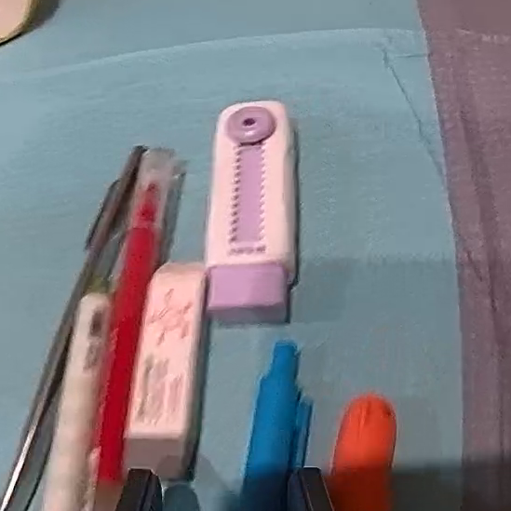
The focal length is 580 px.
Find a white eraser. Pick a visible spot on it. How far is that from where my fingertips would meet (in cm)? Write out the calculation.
Where the fingertips would meet: at (231, 495), depth: about 12.9 cm
White eraser: at (167, 371), depth: about 14.5 cm
Forward = object depth - fingertip depth = 14.5 - 12.9 = 1.6 cm
Right of the fingertips: about -1.6 cm
Down from the fingertips: about -2.8 cm
Straight-line distance = sqrt(forward^2 + right^2 + down^2) = sqrt(1.6^2 + (-1.6)^2 + (-2.8)^2) = 3.6 cm
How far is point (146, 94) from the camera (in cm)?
20.9
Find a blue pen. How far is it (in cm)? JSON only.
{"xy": [264, 446], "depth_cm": 13.3}
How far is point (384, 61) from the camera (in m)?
0.19
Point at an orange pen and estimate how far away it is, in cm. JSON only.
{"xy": [362, 455], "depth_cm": 12.9}
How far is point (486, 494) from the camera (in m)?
0.12
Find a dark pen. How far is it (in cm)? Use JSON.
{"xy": [66, 334], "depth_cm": 16.1}
